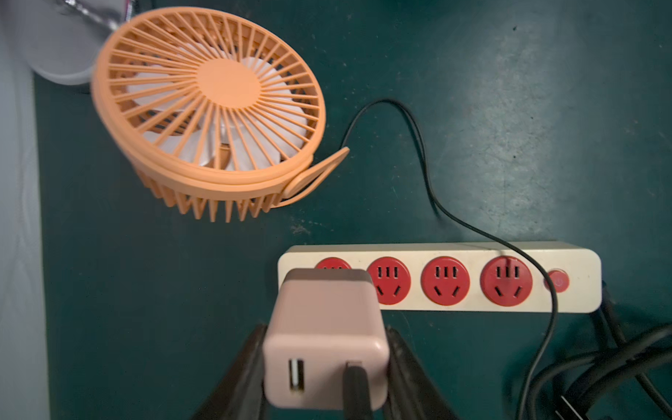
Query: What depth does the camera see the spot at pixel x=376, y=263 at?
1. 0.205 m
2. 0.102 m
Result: 1
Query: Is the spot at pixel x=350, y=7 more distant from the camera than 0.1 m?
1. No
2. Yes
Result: 2
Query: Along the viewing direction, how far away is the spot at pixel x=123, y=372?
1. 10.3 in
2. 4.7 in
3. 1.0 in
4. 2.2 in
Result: 1
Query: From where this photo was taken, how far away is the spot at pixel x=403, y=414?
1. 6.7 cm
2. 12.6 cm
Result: 1
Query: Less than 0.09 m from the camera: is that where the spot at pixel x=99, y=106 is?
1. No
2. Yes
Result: 1
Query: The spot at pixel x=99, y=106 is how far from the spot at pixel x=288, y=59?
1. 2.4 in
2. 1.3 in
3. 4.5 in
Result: 3
